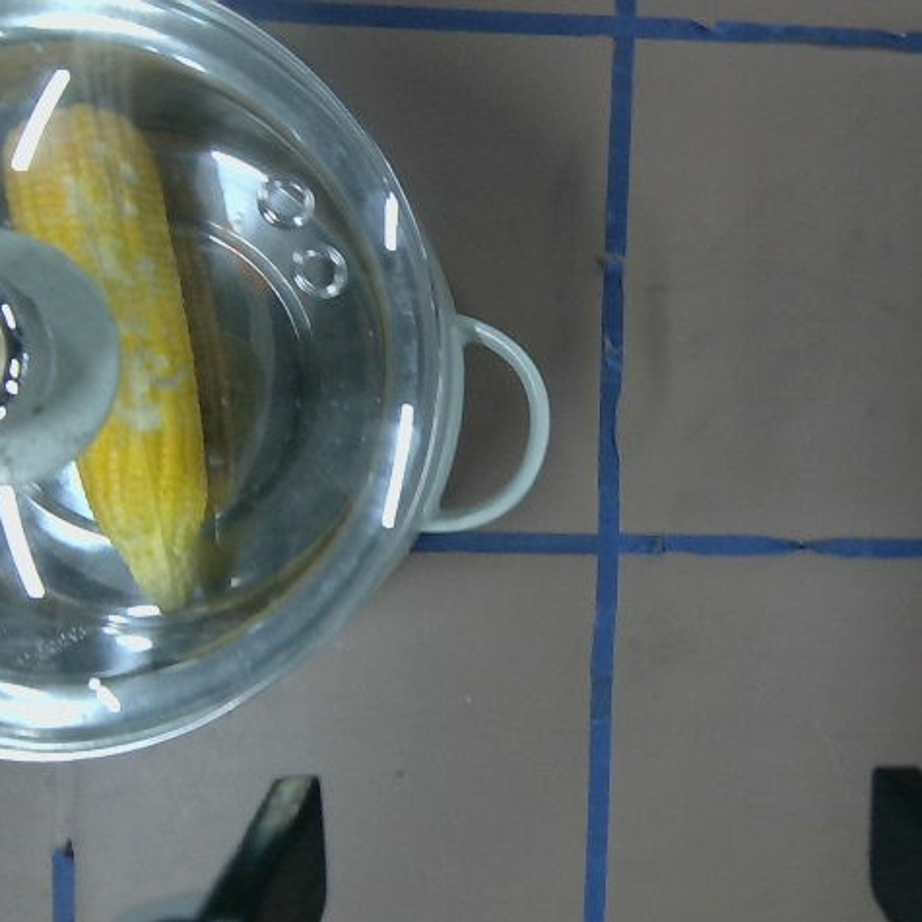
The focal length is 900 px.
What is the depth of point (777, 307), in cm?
41.5
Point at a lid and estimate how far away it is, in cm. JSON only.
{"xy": [138, 154], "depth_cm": 31.9}
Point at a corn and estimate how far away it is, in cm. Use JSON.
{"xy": [86, 195], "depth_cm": 30.6}
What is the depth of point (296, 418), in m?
0.366
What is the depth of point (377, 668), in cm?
41.1
